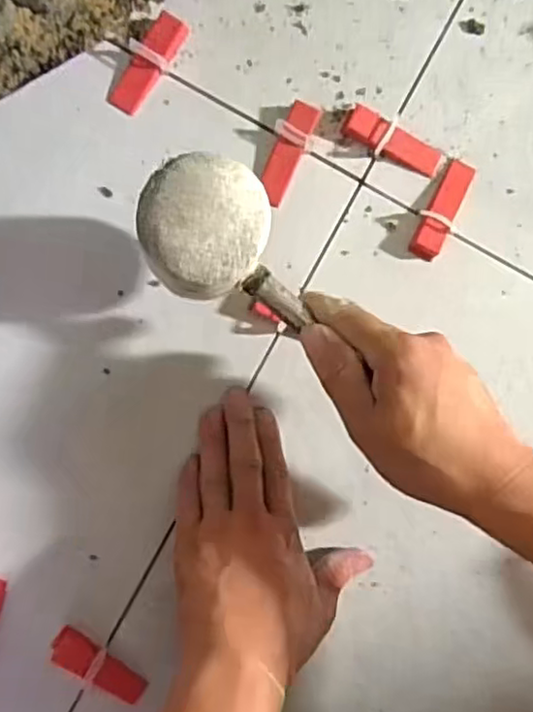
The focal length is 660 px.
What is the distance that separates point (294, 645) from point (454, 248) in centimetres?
28.2

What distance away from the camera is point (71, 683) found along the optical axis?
0.452 metres

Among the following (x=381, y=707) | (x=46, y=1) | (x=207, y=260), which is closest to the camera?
(x=207, y=260)

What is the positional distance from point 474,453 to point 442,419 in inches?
0.87

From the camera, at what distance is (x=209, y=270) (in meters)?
0.319

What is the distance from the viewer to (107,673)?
0.448 meters

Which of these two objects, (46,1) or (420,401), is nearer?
(420,401)

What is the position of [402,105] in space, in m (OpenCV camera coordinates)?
(0.098, -0.181, 0.467)

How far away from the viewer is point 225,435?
44.5cm

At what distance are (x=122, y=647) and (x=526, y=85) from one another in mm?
489

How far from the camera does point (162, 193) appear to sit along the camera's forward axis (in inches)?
12.44

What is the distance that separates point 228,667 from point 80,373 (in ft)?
0.711

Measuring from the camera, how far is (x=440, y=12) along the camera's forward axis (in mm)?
468

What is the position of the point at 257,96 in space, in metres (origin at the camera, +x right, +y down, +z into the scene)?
(-0.007, -0.185, 0.463)

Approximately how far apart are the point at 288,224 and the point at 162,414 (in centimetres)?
16.1

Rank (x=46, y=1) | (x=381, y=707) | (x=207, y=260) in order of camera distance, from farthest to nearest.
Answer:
(x=381, y=707) → (x=46, y=1) → (x=207, y=260)

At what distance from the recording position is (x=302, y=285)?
0.463 meters

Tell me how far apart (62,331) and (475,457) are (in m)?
0.290

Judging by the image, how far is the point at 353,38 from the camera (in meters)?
0.466

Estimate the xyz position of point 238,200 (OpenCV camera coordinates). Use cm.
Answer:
(-1.3, -7.6, 31.8)

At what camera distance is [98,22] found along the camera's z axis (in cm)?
45.8

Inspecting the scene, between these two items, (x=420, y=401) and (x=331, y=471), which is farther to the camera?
(x=331, y=471)

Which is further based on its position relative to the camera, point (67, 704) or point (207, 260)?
point (67, 704)
